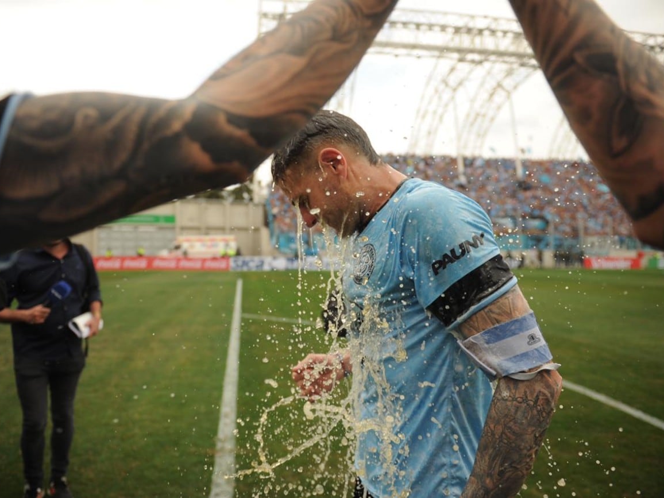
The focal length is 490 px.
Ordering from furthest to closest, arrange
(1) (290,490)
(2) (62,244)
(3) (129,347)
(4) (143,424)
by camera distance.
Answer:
(3) (129,347)
(4) (143,424)
(2) (62,244)
(1) (290,490)

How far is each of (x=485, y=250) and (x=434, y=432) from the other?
0.78 meters

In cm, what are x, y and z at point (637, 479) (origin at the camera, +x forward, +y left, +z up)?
(443, -269, -203)

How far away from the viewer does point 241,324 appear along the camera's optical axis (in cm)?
1231

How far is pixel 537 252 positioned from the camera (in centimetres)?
2968

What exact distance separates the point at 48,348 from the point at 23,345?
0.22 meters

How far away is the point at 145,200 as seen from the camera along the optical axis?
0.83 m

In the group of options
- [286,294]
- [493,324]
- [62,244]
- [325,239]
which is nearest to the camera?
[493,324]

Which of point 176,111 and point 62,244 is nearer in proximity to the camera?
point 176,111

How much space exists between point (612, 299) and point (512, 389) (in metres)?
17.9

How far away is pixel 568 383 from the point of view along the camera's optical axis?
7354mm

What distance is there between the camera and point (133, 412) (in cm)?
634

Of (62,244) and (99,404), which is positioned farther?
(99,404)

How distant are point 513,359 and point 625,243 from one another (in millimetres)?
36395

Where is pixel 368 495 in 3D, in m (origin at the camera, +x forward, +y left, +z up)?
(2.17, -0.16, -1.08)

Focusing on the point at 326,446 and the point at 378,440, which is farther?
the point at 326,446

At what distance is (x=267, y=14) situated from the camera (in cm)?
2073

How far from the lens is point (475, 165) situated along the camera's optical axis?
108ft

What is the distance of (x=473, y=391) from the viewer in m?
1.91

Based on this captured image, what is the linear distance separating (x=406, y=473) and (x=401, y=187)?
3.71ft

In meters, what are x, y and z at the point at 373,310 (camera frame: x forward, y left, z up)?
(2.05, -0.17, -0.25)

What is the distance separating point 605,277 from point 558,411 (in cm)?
2450

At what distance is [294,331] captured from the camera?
8.84 metres
